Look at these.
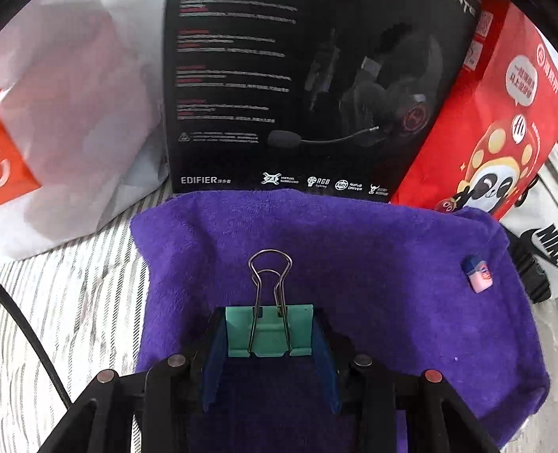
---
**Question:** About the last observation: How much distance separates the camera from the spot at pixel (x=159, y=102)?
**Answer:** approx. 138 mm

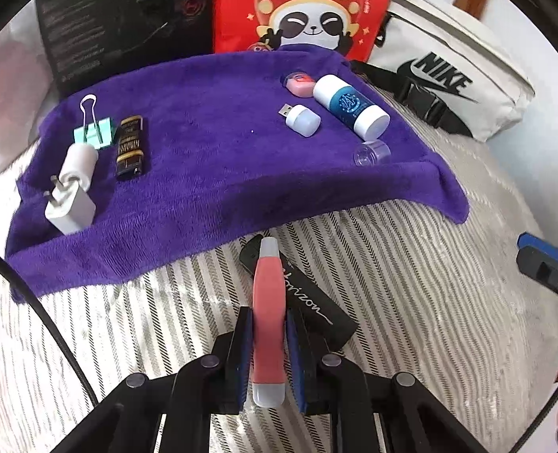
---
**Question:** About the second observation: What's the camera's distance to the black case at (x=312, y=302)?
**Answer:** approx. 126 mm

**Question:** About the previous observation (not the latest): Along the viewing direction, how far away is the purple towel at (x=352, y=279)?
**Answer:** approx. 161 mm

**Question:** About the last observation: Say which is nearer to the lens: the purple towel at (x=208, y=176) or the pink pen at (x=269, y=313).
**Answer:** the pink pen

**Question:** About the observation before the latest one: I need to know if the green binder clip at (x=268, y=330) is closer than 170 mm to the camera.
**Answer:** yes

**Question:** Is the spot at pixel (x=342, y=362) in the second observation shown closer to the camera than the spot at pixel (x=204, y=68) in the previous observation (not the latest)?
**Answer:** yes

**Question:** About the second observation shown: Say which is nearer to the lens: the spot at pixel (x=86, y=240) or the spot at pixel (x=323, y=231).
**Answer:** the spot at pixel (x=86, y=240)

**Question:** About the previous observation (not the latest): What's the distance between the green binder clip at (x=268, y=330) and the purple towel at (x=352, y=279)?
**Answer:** approx. 81 mm

